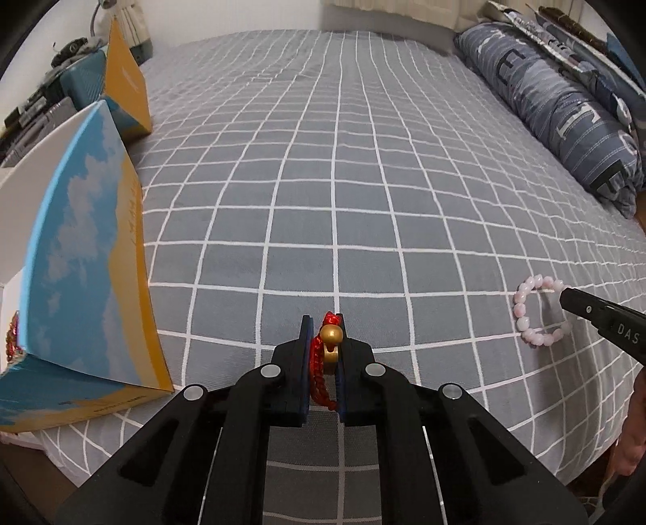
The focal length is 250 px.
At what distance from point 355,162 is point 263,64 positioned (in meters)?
0.568

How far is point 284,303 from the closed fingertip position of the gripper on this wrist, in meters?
0.038

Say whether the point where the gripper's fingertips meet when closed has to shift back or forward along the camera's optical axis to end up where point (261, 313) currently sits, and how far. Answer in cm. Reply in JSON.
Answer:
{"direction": "forward", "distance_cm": 2.3}

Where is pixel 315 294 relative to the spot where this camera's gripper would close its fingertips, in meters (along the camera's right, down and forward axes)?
(-0.003, -0.015, 0.031)

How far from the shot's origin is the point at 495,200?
229mm

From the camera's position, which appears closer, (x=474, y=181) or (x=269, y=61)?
(x=474, y=181)

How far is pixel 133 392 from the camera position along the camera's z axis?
0.290ft

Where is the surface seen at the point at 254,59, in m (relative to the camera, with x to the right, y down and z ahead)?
(-0.207, -0.636, 0.550)

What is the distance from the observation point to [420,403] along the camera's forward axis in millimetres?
64

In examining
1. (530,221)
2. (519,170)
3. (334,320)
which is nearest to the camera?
(334,320)

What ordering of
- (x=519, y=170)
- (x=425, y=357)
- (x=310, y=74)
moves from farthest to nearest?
(x=310, y=74) > (x=519, y=170) > (x=425, y=357)

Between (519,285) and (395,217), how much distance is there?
13.4cm

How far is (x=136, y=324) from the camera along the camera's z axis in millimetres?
119

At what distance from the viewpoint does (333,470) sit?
0.334 feet

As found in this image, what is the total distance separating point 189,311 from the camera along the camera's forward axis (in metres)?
0.152

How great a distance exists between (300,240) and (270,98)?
32.9cm

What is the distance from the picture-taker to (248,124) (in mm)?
290

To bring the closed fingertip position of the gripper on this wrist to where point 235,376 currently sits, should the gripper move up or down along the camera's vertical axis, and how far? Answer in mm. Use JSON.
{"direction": "down", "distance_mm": 32}

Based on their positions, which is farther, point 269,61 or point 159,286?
point 269,61

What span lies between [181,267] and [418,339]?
0.177 m

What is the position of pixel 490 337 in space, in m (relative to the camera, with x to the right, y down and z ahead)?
(0.127, 0.054, 0.149)

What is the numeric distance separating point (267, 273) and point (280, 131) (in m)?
0.206

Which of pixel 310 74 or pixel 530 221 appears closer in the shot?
pixel 530 221

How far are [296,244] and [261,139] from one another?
0.169 metres

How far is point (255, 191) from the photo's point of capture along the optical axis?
8.23 inches

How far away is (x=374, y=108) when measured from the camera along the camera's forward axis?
34.7 centimetres

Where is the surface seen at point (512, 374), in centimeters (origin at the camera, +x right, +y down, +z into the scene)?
(14.5, 8.3, 13.3)
